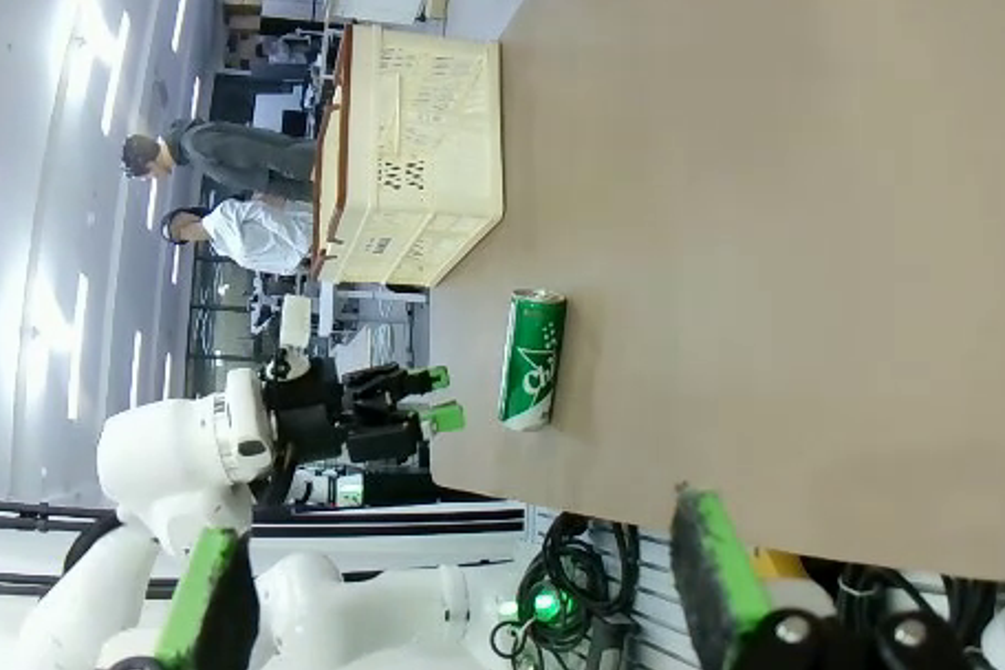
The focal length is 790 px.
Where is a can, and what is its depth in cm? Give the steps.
Location: (532, 360)
Edges: (523, 431), (540, 291)
Apparent span = sqrt((540 - 523)^2 + (431 - 291)^2) = 141 px
Actual span: about 14.5 cm
Depth = focal length * actual span / apparent span = 790 * 14.5 / 141 = 81.2 cm
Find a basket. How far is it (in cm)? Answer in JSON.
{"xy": [419, 157], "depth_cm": 94.1}
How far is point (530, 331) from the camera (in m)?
0.771
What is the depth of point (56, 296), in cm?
457.3
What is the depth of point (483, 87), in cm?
97.3
